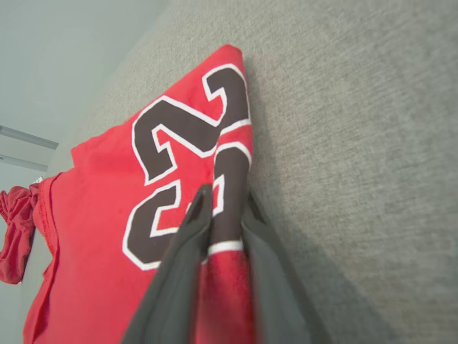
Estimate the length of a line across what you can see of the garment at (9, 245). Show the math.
Real size ~ 19.6 cm
Edge pixels: (5, 282), (16, 186)
Apparent size = sqrt((16 - 5)**2 + (282 - 186)**2) = 97 px
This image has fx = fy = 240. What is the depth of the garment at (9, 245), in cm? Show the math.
Distance = focal length * real size / apparent size = 240 * 19.6 / 97 = 48.5 cm
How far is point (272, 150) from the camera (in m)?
0.111
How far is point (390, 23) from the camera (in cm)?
8.9
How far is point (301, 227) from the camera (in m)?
0.094
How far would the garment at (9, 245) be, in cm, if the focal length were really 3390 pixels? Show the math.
Distance = focal length * real size / apparent size = 3390 * 19.6 / 97 = 685.0 cm
